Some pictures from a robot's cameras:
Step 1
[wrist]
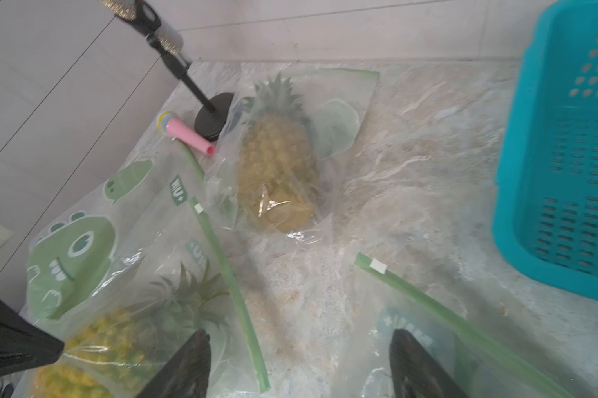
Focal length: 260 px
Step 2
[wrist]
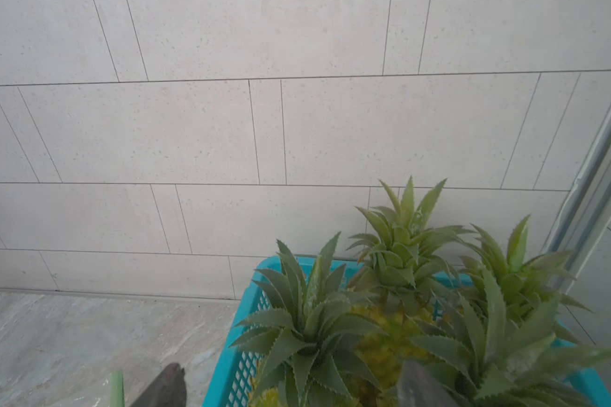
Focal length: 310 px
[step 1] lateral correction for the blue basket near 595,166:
right
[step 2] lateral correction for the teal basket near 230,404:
left
